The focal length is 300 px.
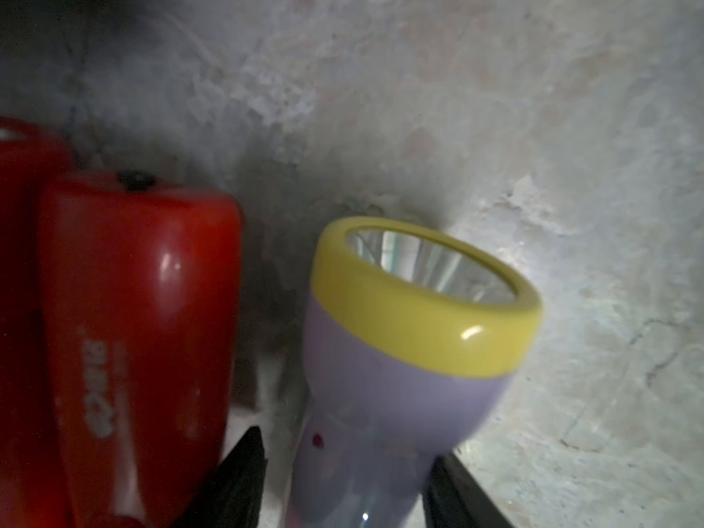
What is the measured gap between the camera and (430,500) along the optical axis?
78mm

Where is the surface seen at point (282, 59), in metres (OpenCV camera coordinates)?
(-0.017, -0.046, 0.071)

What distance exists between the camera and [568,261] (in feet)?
0.303

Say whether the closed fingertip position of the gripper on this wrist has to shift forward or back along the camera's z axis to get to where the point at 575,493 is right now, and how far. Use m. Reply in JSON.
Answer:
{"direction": "forward", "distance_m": 0.033}

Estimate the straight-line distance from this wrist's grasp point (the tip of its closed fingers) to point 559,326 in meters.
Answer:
0.079

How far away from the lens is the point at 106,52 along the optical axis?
0.068 m

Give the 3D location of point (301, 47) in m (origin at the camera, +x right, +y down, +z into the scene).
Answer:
(-0.012, -0.048, 0.070)

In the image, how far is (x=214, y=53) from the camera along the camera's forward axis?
6.9 cm

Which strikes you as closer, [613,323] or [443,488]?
[443,488]

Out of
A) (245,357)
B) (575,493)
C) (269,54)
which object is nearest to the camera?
(269,54)

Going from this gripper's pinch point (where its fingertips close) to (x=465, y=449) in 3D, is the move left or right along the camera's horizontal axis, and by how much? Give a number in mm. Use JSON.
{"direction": "right", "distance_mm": 48}

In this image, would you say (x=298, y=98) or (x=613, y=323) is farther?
(x=613, y=323)

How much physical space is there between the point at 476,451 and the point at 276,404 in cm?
7.9

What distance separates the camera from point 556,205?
86 millimetres

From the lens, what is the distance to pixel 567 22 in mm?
72

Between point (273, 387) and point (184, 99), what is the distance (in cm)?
8.5

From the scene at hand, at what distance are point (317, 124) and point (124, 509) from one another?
0.304ft

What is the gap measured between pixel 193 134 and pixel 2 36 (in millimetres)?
44

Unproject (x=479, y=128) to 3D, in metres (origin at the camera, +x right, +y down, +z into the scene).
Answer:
(0.033, -0.033, 0.079)

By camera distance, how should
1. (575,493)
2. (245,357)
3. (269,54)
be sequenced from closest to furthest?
(269,54) < (245,357) < (575,493)

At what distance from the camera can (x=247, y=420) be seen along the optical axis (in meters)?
0.106

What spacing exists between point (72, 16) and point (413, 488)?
0.424 feet

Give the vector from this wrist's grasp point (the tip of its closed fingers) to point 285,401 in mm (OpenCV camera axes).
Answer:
(-20, -6, 9)

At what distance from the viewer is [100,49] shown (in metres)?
0.067

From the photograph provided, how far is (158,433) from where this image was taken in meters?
0.058

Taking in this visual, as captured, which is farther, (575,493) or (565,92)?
(575,493)
